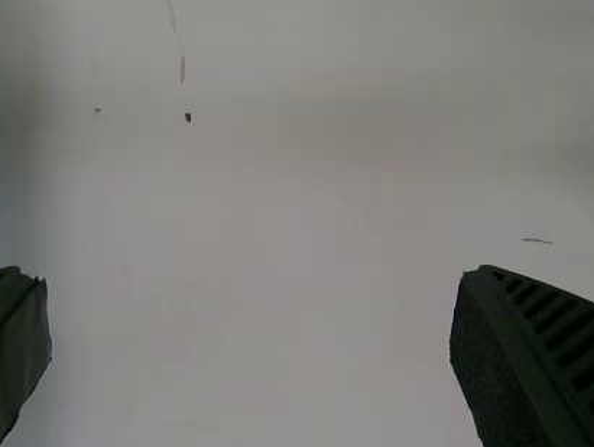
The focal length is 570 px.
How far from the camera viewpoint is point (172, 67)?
0.381m

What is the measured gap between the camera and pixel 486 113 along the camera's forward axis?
0.419 meters

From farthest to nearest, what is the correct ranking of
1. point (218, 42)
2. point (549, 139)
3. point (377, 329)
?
point (549, 139) > point (218, 42) > point (377, 329)

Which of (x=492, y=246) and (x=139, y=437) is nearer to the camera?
(x=139, y=437)

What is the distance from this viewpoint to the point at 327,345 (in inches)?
13.93

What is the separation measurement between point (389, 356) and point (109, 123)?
234 mm

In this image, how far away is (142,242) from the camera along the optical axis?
13.72 inches

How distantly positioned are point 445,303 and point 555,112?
177 millimetres

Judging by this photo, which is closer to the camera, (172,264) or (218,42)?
(172,264)

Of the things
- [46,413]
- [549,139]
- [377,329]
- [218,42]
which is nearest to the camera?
[46,413]

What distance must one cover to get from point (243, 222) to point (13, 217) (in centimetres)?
14.0

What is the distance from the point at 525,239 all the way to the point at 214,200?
21.9cm

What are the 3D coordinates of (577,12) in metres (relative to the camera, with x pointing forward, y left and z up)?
(0.458, -0.227, 0.171)

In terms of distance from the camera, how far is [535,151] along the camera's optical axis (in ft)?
1.374

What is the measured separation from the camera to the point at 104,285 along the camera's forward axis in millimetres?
338

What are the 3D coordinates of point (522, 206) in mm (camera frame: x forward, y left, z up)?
(406, -161, 12)

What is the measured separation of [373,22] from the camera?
42.0 centimetres

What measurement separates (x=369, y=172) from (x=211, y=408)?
0.185 metres

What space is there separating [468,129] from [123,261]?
0.258 meters

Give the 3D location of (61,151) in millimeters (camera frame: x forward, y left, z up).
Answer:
(353, 149, 45)

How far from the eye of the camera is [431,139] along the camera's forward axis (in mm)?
405

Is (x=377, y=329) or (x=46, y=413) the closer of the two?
(x=46, y=413)

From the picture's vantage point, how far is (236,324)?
347 millimetres
